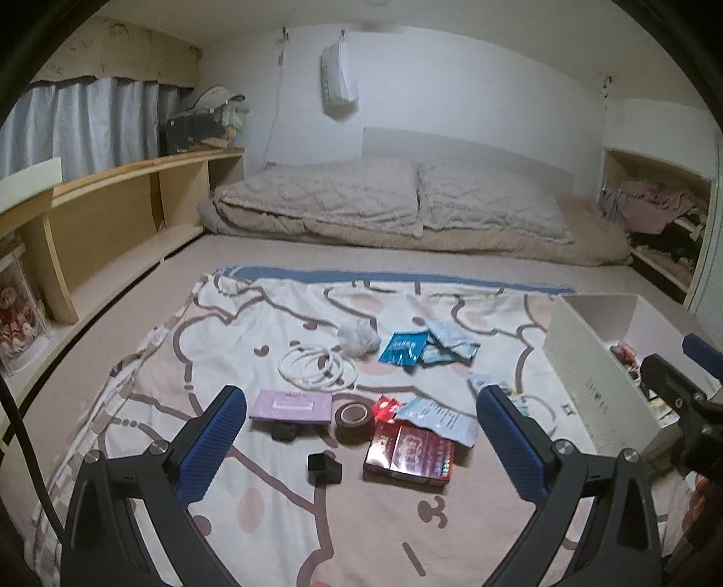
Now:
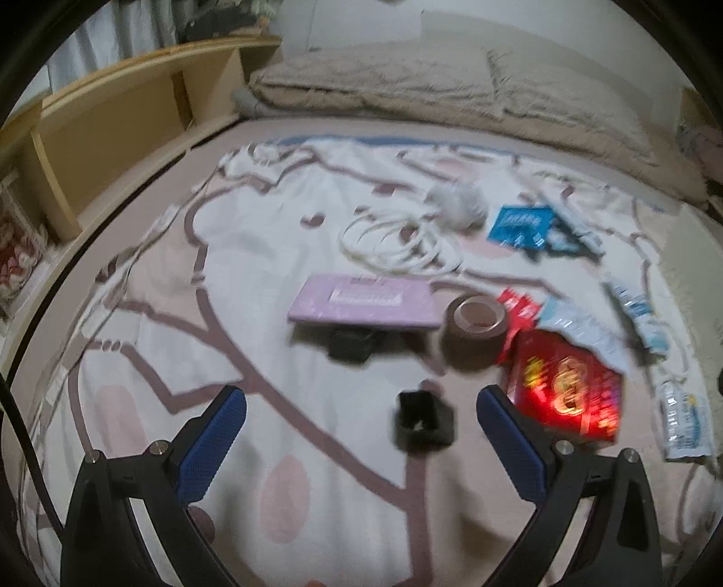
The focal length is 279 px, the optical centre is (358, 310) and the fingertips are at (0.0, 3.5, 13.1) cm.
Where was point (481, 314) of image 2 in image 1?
[356, 413]
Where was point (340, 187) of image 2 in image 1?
[280, 322]
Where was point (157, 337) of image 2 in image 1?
[164, 421]
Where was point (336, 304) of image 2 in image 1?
[275, 409]
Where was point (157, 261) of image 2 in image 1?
[156, 369]
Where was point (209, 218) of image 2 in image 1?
[190, 340]
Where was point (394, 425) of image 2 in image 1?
[307, 472]
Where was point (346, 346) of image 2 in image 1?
[281, 432]
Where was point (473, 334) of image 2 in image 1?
[350, 424]
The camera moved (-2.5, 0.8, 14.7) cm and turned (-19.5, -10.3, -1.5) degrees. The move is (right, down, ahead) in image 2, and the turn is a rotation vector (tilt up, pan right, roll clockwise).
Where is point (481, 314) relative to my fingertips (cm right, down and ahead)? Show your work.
Same point in image 1: (356, 413)
Lens distortion: too large to triangulate
Depth ≈ 15.9 cm
Right of the camera ≈ 7.6 cm
Down from the camera ≈ 0.2 cm
Offset = (right, down, depth) − fingertips = (7.6, 0.2, 15.9) − (0.0, 3.5, 13.1) = (7.6, -3.3, 2.8) cm
Between the fingers? no
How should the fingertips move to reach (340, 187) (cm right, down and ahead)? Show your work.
Same point in image 1: (280, 322)
Lens distortion: too large to triangulate
Depth ≈ 29.7 cm
Right of the camera ≈ -2.0 cm
Down from the camera ≈ -14.2 cm
Offset = (right, down, depth) − fingertips = (-2.0, -14.2, 29.7) − (0.0, 3.5, 13.1) = (-2.0, -17.7, 16.6) cm
Between the fingers? no
